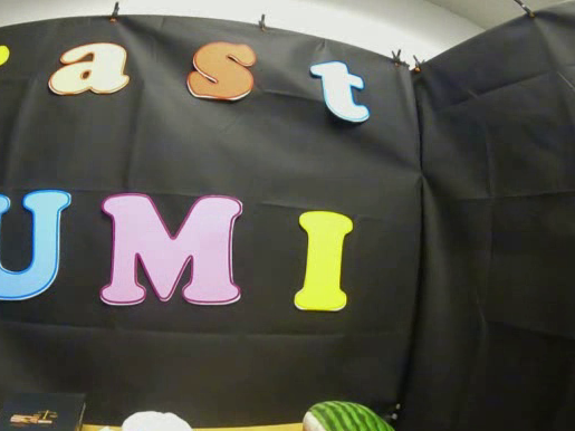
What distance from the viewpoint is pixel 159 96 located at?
96.3 cm

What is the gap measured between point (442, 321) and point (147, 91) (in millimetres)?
1167

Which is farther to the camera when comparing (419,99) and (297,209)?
(419,99)

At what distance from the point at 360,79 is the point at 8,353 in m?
1.464

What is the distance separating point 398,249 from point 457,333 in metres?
0.349

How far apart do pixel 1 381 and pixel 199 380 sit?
0.562 m

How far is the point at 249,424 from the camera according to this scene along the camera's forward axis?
0.851 metres

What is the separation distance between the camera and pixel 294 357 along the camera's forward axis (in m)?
0.941

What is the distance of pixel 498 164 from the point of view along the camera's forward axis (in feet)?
3.105

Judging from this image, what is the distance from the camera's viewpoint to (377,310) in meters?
1.060

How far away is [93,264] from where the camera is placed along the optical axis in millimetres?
816

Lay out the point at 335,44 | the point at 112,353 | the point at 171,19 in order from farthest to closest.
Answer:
the point at 335,44
the point at 171,19
the point at 112,353

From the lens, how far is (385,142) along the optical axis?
3.917 ft

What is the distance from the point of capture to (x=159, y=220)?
2.931ft

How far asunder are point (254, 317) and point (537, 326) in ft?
2.472

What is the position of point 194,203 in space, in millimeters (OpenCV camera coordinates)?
(-238, -40, 934)

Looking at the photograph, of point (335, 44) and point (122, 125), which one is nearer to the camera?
point (122, 125)

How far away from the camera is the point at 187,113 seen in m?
0.980

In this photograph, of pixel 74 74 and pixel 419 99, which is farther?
pixel 419 99

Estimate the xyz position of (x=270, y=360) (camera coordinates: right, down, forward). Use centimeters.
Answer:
(-4.0, 44.5, 91.6)

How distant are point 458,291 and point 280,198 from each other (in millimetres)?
608

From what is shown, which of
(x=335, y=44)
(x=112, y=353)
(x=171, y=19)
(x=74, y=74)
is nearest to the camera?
(x=112, y=353)

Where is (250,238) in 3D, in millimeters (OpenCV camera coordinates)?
(-97, 68, 966)
